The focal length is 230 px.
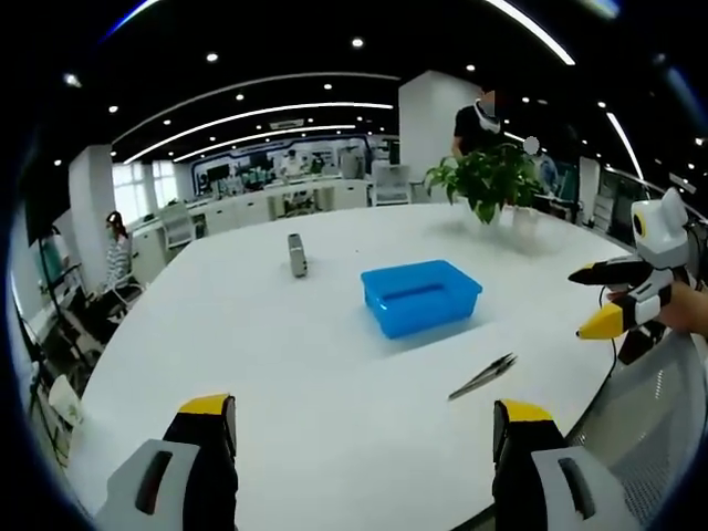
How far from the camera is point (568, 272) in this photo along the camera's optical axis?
0.50 metres

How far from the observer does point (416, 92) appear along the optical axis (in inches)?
101.45

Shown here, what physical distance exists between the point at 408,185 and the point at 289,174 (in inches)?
121.45

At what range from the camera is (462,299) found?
33.4 centimetres

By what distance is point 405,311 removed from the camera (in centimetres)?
30.3

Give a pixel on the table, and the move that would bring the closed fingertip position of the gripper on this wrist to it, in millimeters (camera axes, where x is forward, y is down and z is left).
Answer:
(277,332), offset (225, 10, 144)

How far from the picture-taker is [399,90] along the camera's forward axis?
9.425ft

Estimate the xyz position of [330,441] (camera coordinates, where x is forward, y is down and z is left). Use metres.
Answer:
(0.194, 0.152, 0.037)

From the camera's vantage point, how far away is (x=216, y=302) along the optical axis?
0.42m

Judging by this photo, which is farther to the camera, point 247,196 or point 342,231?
point 247,196

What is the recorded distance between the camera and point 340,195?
2.63 meters

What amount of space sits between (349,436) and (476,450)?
13.0cm

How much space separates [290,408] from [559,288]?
598 mm

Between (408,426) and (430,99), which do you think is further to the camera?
(430,99)

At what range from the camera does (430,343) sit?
31.4 cm

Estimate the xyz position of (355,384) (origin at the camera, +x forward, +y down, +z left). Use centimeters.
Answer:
(25.9, 11.3, 1.4)

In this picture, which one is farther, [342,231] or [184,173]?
[184,173]

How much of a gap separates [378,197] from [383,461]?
2909 millimetres
